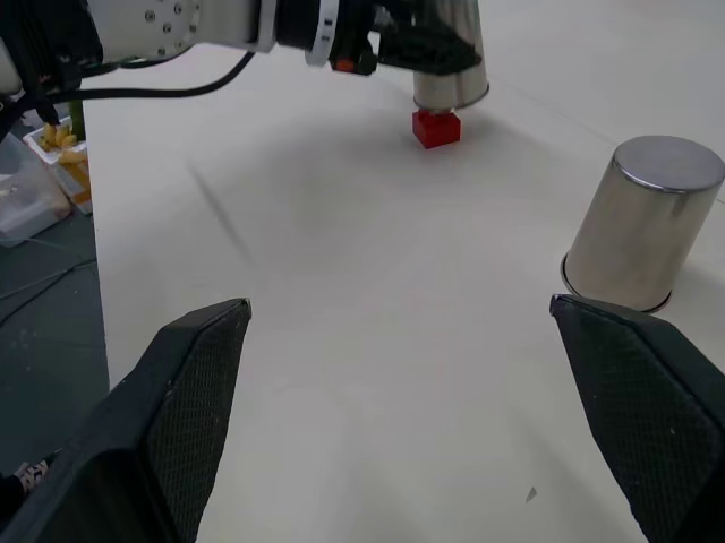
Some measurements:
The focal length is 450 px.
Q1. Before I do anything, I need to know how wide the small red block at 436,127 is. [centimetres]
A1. About 2.8 centimeters.

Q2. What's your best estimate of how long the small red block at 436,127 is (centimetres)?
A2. About 3.9 centimeters.

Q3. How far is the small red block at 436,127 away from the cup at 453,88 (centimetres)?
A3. About 3.1 centimeters.

